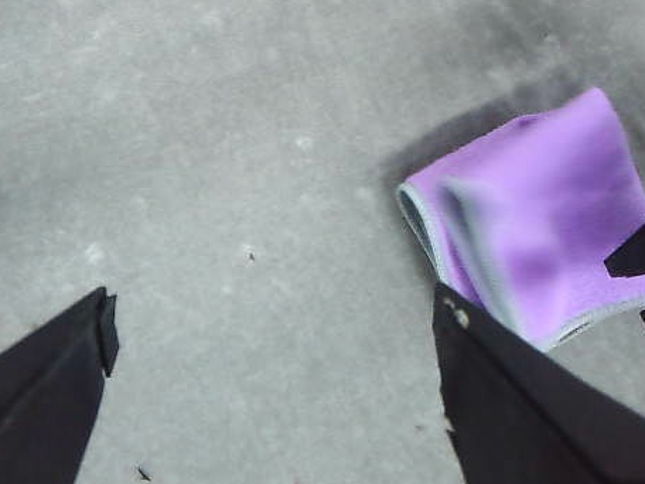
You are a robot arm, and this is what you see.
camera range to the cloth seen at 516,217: 0.351 m.
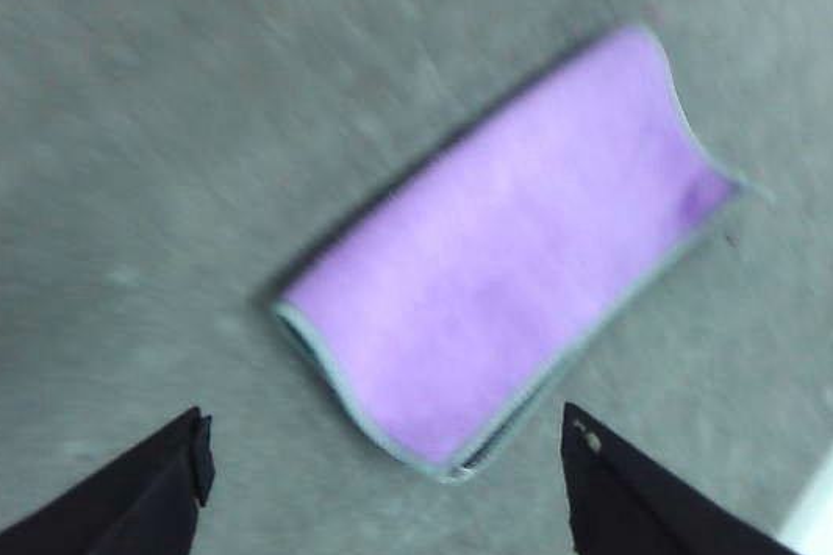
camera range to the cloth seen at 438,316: 0.315 m.
